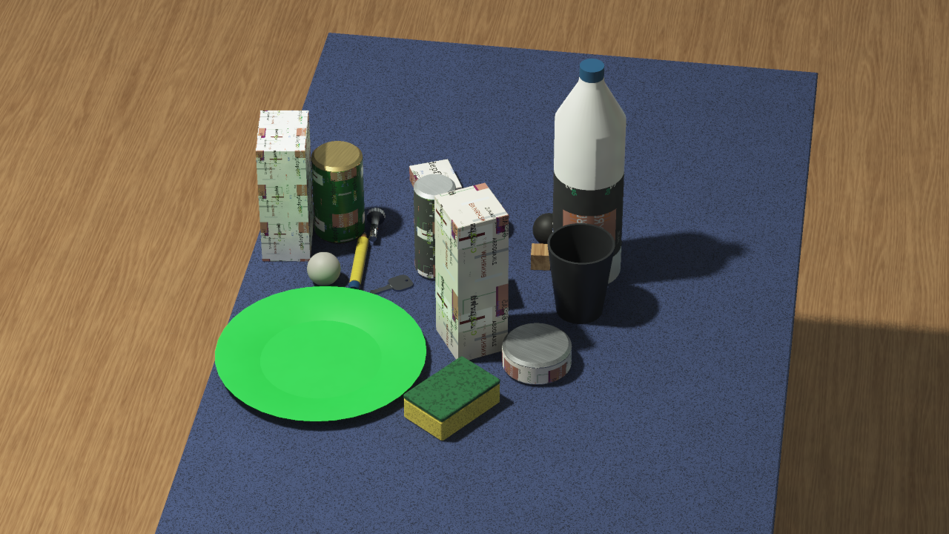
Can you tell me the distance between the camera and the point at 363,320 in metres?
3.542

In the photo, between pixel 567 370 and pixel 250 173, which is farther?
pixel 250 173

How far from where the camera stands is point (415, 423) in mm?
3394

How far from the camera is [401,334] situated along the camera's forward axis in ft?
11.528

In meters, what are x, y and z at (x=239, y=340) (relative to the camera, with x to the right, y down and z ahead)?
(-0.291, 0.091, 3.504)

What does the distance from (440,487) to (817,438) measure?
1.187m

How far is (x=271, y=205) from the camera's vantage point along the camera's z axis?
3593 mm

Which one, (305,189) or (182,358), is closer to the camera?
(305,189)

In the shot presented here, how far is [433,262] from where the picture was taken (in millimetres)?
3597

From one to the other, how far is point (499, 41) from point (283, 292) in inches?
68.26

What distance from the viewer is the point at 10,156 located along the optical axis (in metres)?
4.940

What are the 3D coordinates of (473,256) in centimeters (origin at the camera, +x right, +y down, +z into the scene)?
(-0.1, -1.3, 339.5)

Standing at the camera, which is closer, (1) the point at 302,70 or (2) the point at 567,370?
(2) the point at 567,370

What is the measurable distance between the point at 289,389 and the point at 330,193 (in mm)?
306

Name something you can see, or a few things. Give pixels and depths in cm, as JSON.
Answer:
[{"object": "key", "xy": [396, 285], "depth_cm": 360.5}, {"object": "box", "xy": [285, 185], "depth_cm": 357.4}]

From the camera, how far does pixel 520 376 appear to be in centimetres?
344.7

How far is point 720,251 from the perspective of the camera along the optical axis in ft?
12.024

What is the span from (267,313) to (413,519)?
410 millimetres
